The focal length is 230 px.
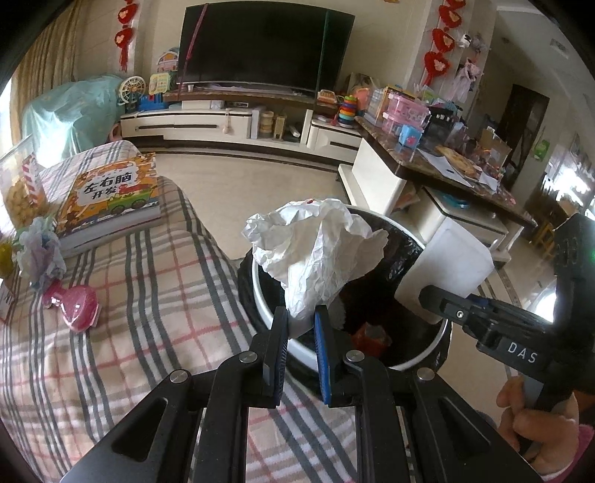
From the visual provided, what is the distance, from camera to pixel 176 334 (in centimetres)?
15.0

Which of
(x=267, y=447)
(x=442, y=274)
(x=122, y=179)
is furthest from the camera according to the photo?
(x=122, y=179)

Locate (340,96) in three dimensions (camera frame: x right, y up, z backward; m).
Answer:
(0.272, 1.104, -1.305)

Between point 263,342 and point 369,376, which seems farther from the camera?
point 263,342

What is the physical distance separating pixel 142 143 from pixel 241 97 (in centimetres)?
88.1

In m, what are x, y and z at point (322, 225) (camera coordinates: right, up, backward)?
(0.010, 0.014, -0.104)

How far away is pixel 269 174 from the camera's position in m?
1.37

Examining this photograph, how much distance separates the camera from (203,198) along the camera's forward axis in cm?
111.1

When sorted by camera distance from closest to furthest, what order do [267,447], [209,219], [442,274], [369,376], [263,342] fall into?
[369,376] < [263,342] < [267,447] < [442,274] < [209,219]

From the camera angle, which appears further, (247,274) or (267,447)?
(247,274)

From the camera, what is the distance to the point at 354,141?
4.585 ft

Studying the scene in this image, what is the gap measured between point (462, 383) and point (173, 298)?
3.398ft

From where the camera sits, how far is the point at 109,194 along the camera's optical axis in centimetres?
22.0

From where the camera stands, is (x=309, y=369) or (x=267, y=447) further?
(x=309, y=369)

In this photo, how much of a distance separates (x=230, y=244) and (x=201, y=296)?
806mm

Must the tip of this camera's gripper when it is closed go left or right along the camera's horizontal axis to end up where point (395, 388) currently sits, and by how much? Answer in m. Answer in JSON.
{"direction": "right", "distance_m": 0.033}

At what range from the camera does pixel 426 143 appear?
39.04 inches

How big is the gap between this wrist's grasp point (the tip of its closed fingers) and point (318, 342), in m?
0.04

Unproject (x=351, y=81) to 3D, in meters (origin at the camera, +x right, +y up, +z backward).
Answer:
(0.376, 1.309, -1.338)

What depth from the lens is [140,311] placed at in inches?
5.96

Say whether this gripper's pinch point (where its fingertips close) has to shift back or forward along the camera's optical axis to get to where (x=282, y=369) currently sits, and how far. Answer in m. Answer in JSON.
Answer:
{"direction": "back", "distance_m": 0.049}

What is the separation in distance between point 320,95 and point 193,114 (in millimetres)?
884

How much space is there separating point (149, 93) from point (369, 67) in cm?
173.6

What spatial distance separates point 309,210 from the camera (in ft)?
0.34

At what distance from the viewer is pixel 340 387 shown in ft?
0.22

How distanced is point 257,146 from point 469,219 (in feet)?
4.55

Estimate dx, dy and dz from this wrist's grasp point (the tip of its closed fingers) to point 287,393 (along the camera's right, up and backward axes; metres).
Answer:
(-0.009, -0.060, -0.007)
